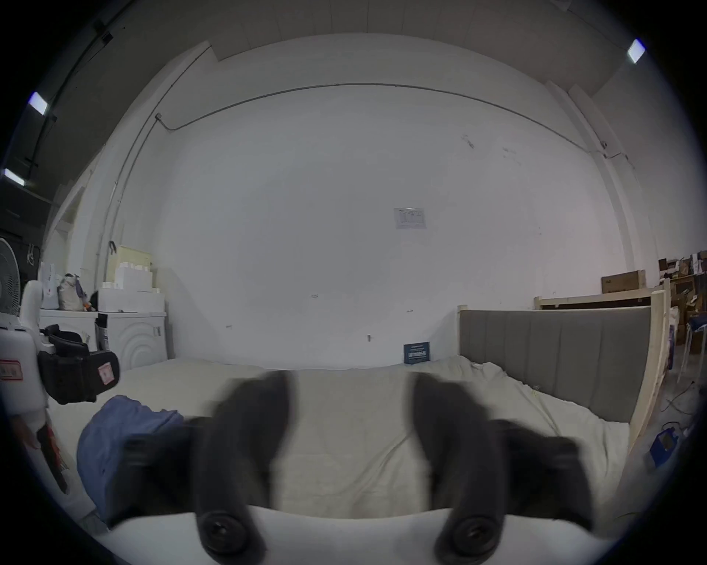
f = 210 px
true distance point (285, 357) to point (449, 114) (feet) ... 8.7
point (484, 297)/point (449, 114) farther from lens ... point (449, 114)
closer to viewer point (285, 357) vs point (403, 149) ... point (285, 357)
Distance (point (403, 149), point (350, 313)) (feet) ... 4.5
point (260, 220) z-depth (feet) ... 4.5
